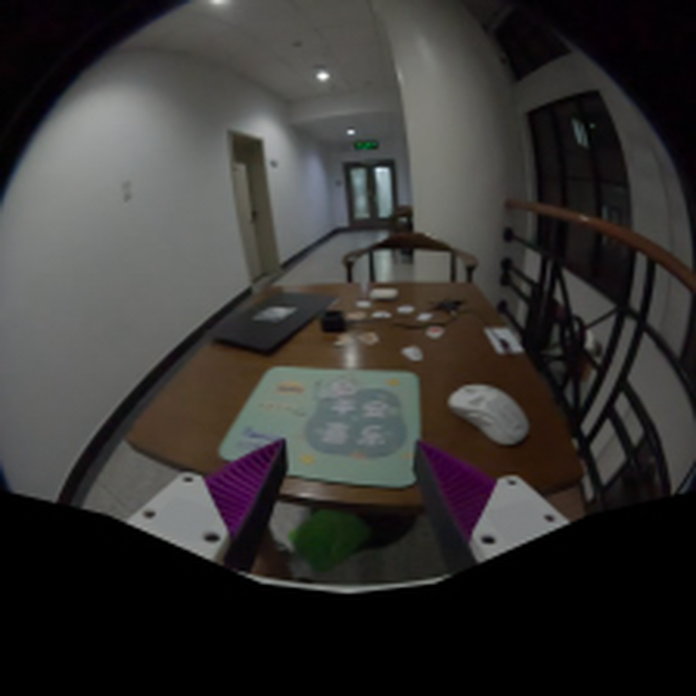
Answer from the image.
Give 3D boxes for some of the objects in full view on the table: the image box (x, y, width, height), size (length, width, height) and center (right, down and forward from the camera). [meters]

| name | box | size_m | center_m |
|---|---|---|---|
| white computer mouse | [447, 385, 81, 59] | [0.112, 0.051, 0.038] | [0.187, 0.090, 0.316] |

